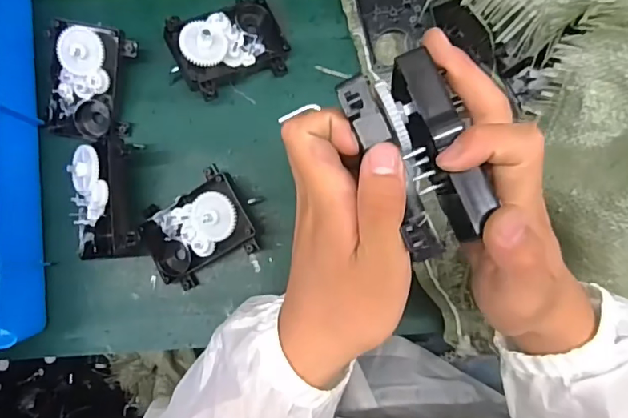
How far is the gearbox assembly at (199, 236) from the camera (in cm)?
43.5
